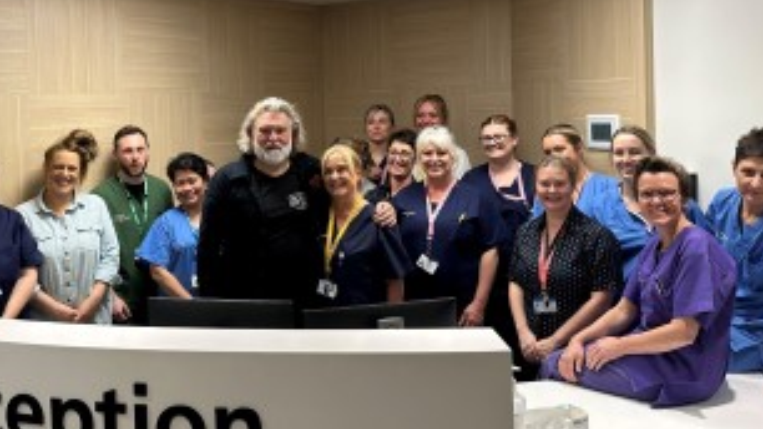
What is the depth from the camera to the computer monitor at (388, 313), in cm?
206.6
